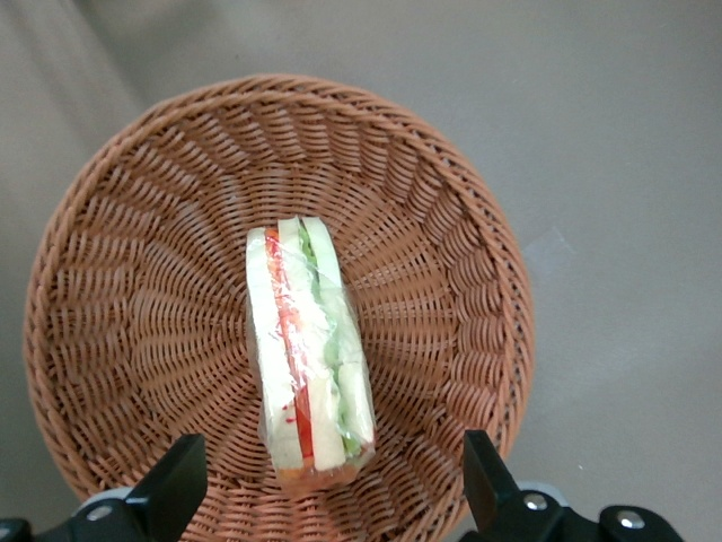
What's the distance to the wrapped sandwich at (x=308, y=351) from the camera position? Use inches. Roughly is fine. 8 in
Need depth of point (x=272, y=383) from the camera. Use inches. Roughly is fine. 7 in
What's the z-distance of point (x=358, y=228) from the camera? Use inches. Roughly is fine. 11 in
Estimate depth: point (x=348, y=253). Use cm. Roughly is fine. 28 cm
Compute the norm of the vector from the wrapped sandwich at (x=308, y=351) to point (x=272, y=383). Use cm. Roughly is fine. 2 cm
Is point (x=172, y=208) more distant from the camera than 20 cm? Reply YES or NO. YES
